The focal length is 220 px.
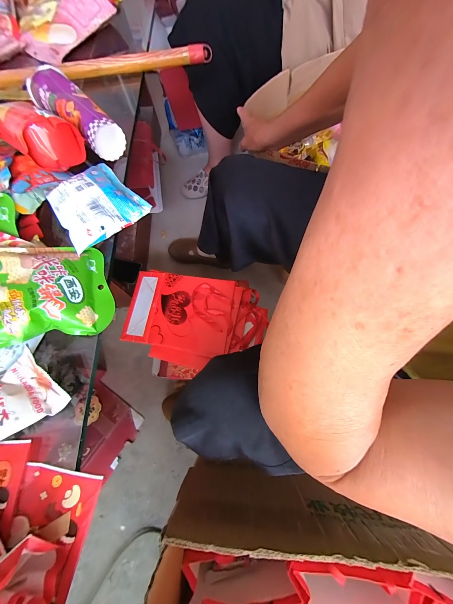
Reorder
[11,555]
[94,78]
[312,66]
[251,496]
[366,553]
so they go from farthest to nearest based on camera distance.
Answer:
[312,66] → [94,78] → [251,496] → [366,553] → [11,555]

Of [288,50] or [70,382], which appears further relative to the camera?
[288,50]

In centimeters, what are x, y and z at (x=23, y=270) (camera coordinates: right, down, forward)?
(-24.7, -3.8, 27.1)

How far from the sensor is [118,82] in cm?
48.7

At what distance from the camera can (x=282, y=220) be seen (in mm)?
412

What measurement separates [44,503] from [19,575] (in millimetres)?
47

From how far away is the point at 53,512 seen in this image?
0.226m

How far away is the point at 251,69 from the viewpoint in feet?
2.069

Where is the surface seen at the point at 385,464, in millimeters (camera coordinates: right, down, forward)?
(89, 92, 126)

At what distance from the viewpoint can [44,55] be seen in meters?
0.511

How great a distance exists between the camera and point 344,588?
381mm

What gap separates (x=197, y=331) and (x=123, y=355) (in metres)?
0.347

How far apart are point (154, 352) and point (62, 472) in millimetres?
310

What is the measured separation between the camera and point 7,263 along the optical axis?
26.9 centimetres

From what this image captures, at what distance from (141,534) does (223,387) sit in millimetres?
659

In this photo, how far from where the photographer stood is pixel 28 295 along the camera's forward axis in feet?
0.839

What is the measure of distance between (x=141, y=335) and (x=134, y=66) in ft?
1.896

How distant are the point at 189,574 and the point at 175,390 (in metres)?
0.386

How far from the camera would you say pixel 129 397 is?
2.313 feet

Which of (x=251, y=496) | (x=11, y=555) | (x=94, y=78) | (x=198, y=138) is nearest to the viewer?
(x=11, y=555)

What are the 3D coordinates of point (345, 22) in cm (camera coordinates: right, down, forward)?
(29.1, -68.3, 54.6)

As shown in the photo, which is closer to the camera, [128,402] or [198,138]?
[128,402]

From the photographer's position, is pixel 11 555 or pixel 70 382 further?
pixel 70 382
